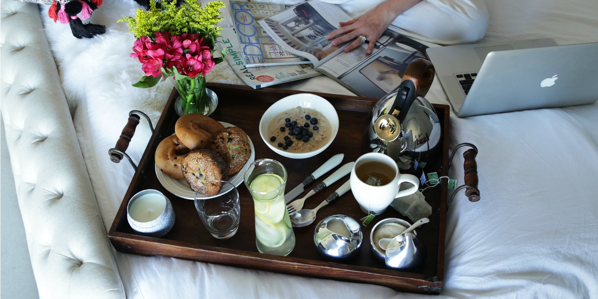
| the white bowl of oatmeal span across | 15.8 cm |
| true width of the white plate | 17.0 cm |
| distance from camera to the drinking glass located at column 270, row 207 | 81.7 cm |
